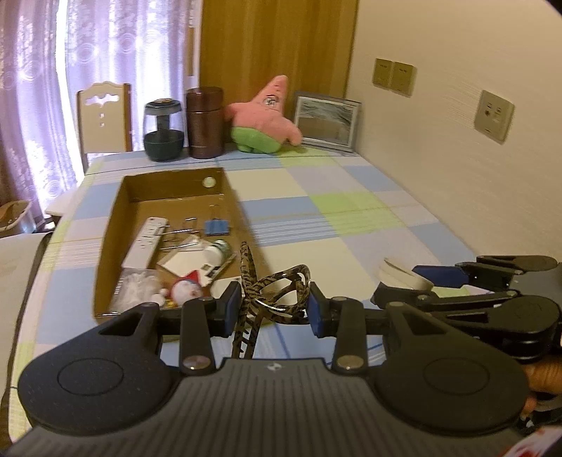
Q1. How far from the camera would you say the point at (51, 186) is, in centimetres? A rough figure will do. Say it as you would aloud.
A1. One hundred thirty centimetres

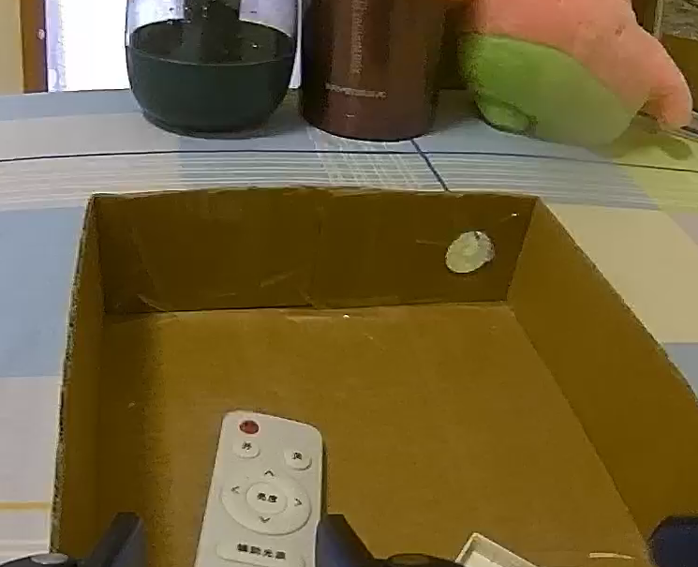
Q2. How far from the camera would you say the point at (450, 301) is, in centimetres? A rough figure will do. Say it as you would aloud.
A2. Thirty-five centimetres

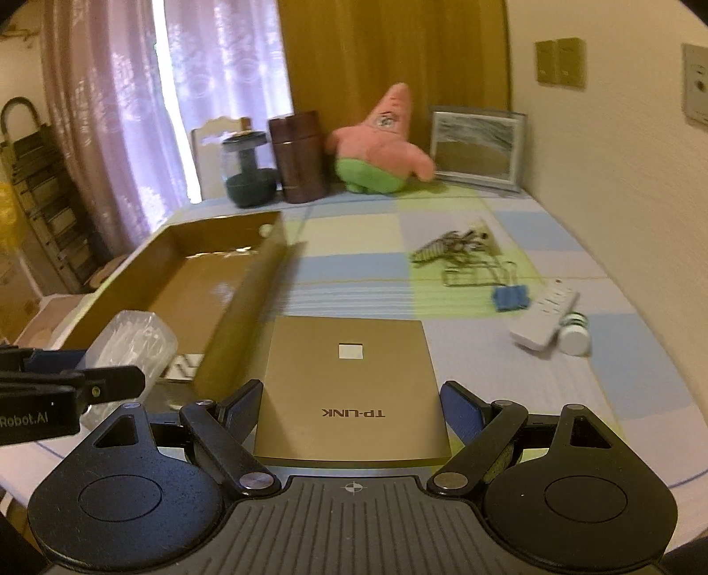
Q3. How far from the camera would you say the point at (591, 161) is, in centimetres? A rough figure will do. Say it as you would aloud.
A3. Thirty-six centimetres

